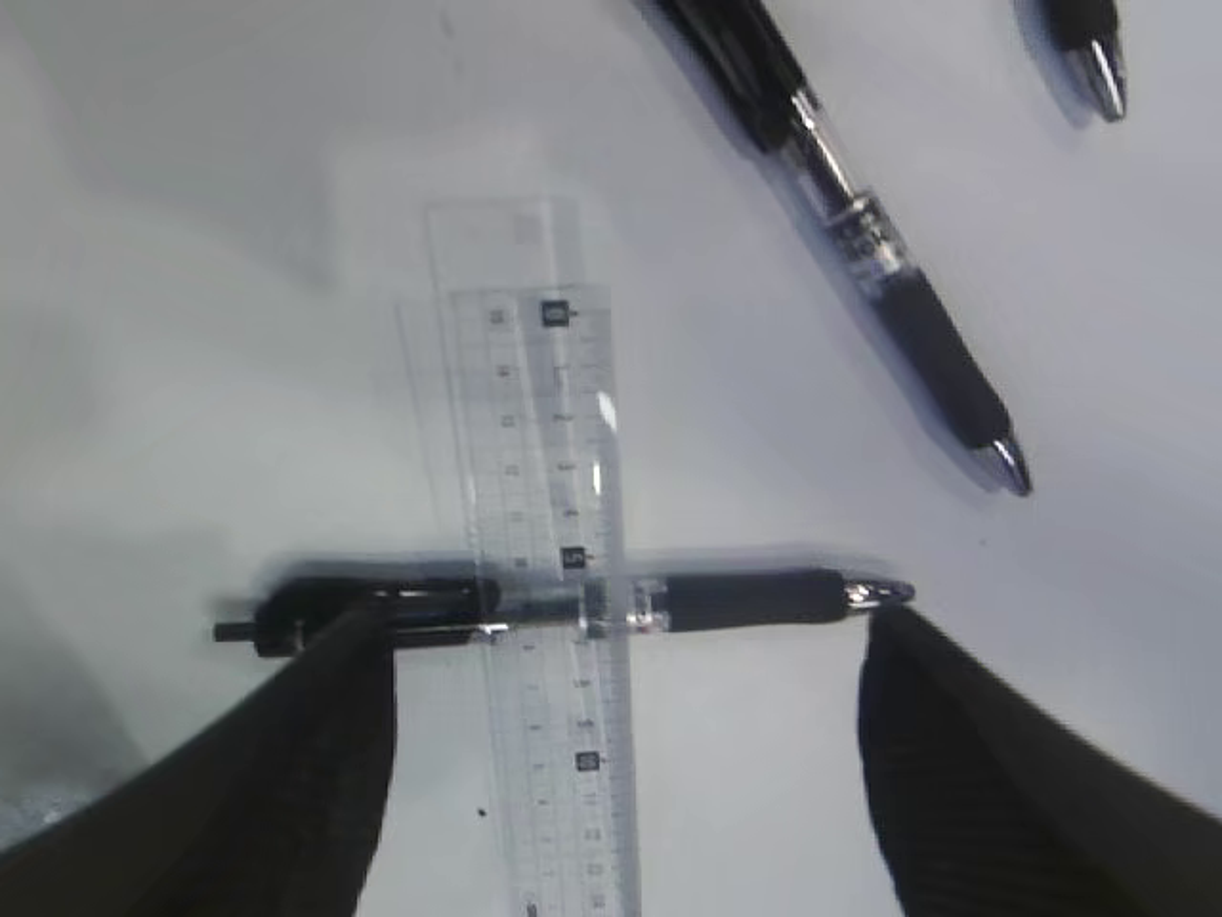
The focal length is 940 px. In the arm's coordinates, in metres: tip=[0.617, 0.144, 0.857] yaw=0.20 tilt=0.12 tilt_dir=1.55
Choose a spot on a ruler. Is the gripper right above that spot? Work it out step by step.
Ruler: pixel (527, 352)
Where the gripper would land: (615, 481)
Offset right in the picture ≈ -0.018 m
Offset up in the picture ≈ 0.028 m
Picture right, in the arm's axes = (cos(yaw), sin(yaw)) = (cos(0.20), sin(0.20)) = (0.980, 0.199)
Picture up, in the arm's axes = (-sin(yaw), cos(yaw)) = (-0.199, 0.980)
Move = offset right × picture right + offset up × picture up = -0.018 × (0.980, 0.199) + 0.028 × (-0.199, 0.980) = (-0.023, 0.024) m
Target = tip + move = (0.617, 0.144) + (-0.023, 0.024) = (0.594, 0.168) m
Distance to move = √((-0.023)² + 0.024²) = 0.033 m
Lined up (within 0.02 m)? 0.033 ≥ 0.02, so no
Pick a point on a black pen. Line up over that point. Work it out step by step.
Black pen: pixel (430, 612)
Where the gripper would land: (615, 481)
Offset right in the picture ≈ -0.039 m
Offset up in the picture ≈ -0.025 m
Picture right, in the arm's axes = (cos(yaw), sin(yaw)) = (cos(0.20), sin(0.20)) = (0.980, 0.199)
Picture up, in the arm's axes = (-sin(yaw), cos(yaw)) = (-0.199, 0.980)
Move = offset right × picture right + offset up × picture up = -0.039 × (0.980, 0.199) + (-0.025) × (-0.199, 0.980) = (-0.033, -0.032) m
Target = tip + move = (0.617, 0.144) + (-0.033, -0.032) = (0.584, 0.112) m
Distance to move = √((-0.033)² + (-0.032)²) = 0.046 m
Lined up before moving (within 0.02 m)? 0.046 ≥ 0.02, so no
